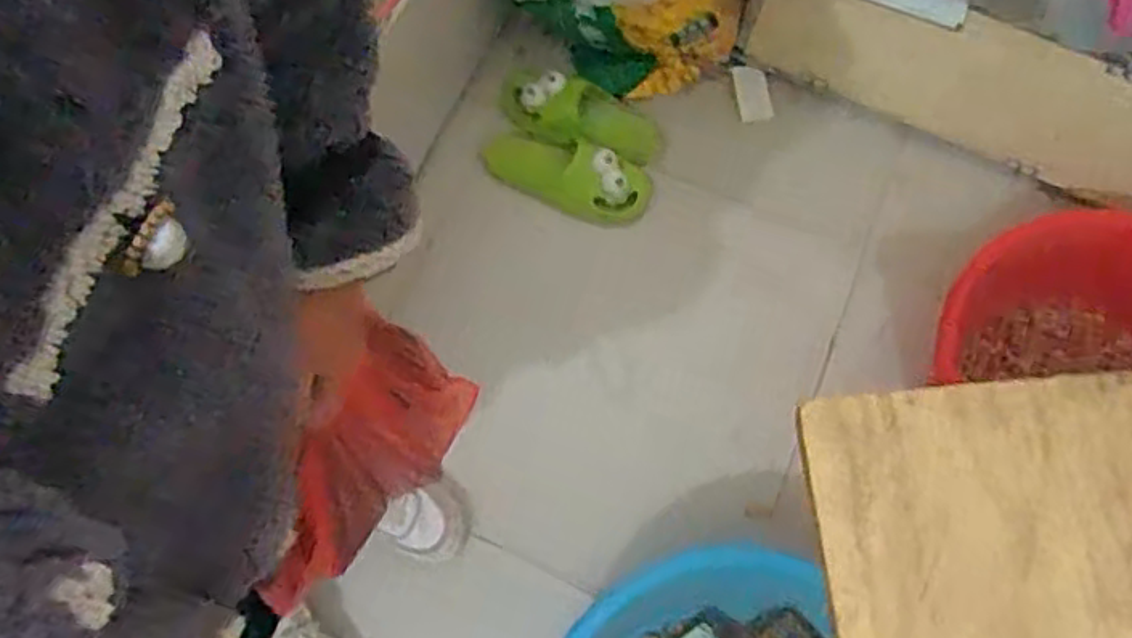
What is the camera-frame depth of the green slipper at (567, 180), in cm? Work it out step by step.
Edge pixels: (484, 147), (649, 203)
Real span across the view ~ 27.1 cm
Apparent span = sqrt((649 - 484)**2 + (203 - 147)**2) = 174 px
Focal length ~ 890 px
Distance = focal length * real span / apparent span = 890 * 27.1 / 174 = 138.6 cm
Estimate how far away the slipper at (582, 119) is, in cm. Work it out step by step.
Edge pixels: (508, 91), (661, 143)
Real span across the view ~ 25.0 cm
Apparent span = sqrt((661 - 508)**2 + (143 - 91)**2) = 162 px
Distance = focal length * real span / apparent span = 890 * 25.0 / 162 = 137.3 cm
